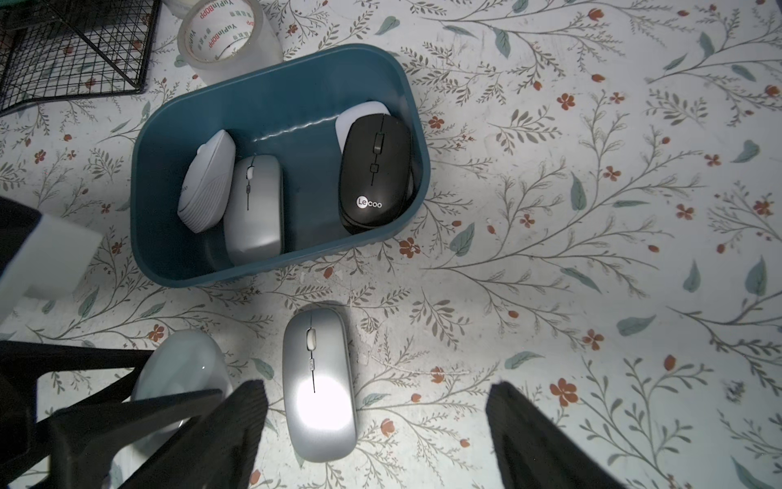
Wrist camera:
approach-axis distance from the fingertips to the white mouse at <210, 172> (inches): 7
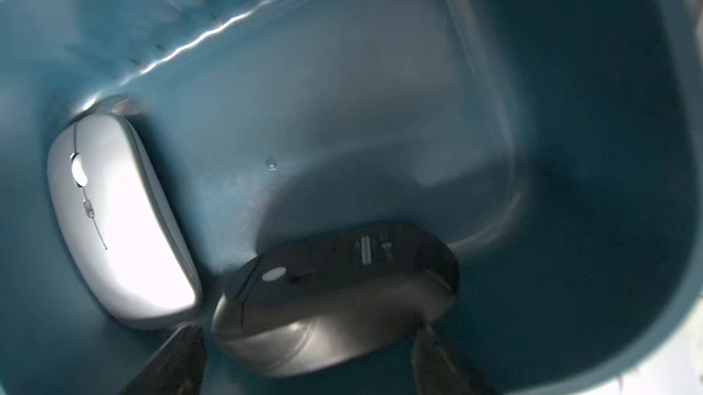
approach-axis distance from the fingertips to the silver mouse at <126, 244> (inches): 2
